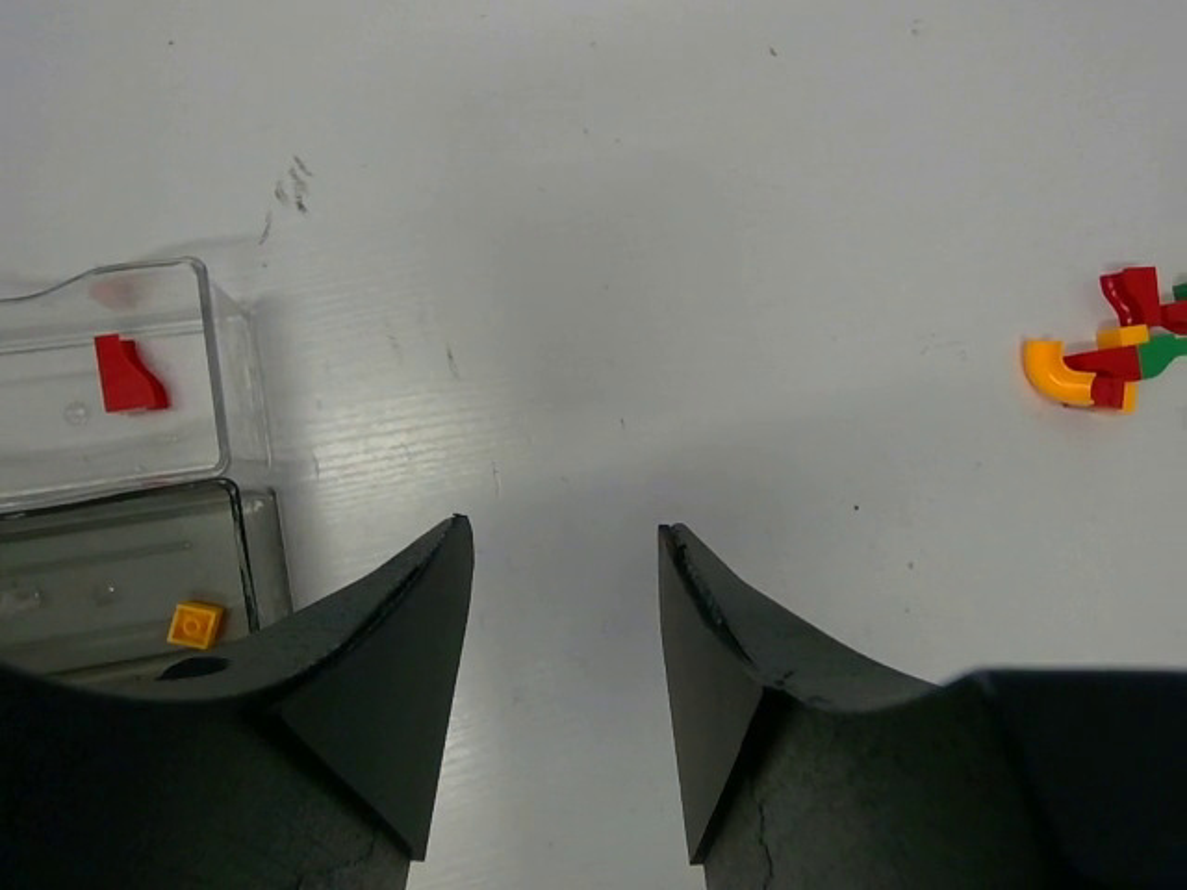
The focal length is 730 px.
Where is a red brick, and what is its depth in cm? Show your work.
Location: (128, 373)
Endpoints: (127, 341), (138, 412)
Span in the image = sqrt((138 - 127)^2 + (412 - 341)^2) = 72 px
Physical span ≈ 3.2 cm
Depth = focal length * physical span / span in the image = 730 * 3.2 / 72 = 32.4 cm
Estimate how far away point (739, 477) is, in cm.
35.4
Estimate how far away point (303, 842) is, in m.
0.071
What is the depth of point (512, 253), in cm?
34.2
